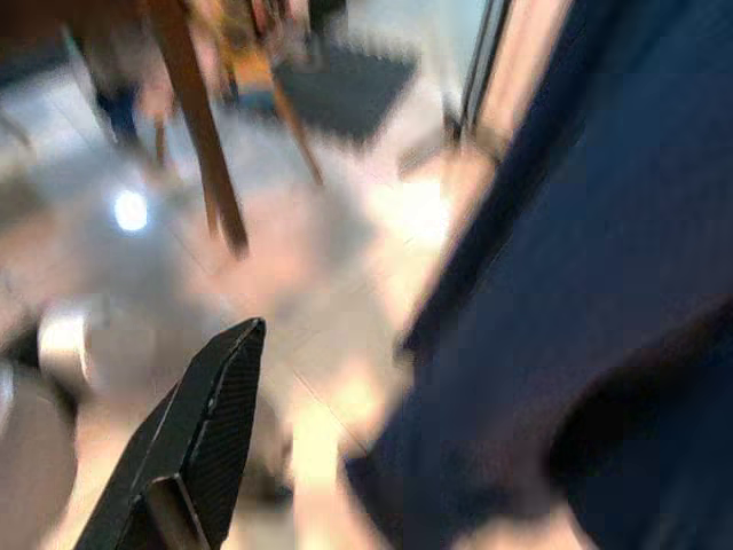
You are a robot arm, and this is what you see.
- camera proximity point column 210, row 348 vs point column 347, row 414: Point column 210, row 348.
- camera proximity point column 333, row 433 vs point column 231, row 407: Point column 231, row 407.
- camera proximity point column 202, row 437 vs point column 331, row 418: Point column 202, row 437.
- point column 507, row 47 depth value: 43.5 inches.
